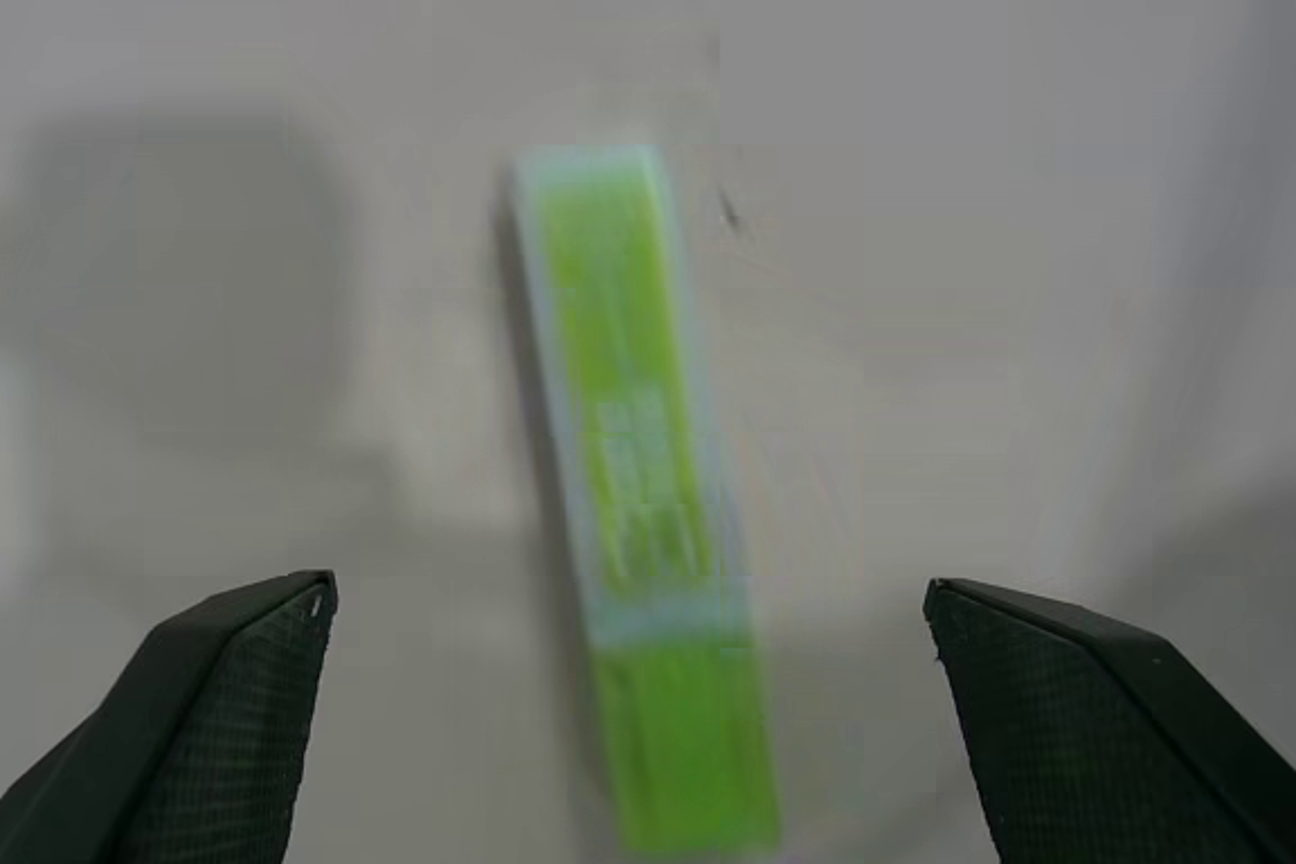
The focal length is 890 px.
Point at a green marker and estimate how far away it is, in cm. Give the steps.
Pixel: (646, 498)
Endpoints: (587, 150), (707, 848)
Span in pixels = sqrt((707 - 587)^2 + (848 - 150)^2) = 708 px
True span: about 12.0 cm
Depth = focal length * true span / span in pixels = 890 * 12.0 / 708 = 15.1 cm
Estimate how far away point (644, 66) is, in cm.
15.3
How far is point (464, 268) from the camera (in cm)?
15.7
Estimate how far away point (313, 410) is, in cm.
16.2
